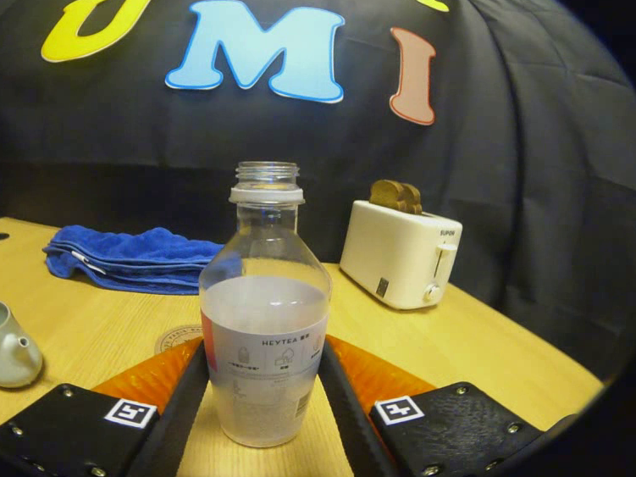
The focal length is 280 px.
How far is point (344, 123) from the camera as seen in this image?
49.2 cm

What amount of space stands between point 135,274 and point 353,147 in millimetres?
458

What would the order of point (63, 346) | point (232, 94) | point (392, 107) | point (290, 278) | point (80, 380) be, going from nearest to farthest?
1. point (290, 278)
2. point (80, 380)
3. point (63, 346)
4. point (232, 94)
5. point (392, 107)

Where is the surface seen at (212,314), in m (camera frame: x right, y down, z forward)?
(-0.039, 0.034, 0.094)

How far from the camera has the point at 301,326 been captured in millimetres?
97

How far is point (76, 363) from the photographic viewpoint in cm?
13.8

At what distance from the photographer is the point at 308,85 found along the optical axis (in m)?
0.450

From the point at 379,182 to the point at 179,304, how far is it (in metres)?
0.381

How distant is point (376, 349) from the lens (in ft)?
0.928

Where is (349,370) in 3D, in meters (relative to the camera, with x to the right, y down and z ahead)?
(0.016, 0.064, 0.105)

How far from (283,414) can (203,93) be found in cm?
53.4

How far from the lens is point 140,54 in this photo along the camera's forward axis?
337 mm

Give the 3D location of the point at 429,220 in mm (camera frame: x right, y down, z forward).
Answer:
(158, -26, 359)

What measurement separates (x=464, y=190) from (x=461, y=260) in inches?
7.90

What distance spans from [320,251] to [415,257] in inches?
9.30

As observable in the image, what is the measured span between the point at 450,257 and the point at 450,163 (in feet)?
1.108

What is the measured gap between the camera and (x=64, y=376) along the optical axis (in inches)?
4.60

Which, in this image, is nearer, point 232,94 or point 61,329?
point 61,329

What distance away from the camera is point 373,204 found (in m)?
0.465

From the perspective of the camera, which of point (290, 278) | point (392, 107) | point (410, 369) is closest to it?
point (290, 278)

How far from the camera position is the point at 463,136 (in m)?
0.580

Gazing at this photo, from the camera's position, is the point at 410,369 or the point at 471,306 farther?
the point at 471,306

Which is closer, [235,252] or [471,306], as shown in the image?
[235,252]
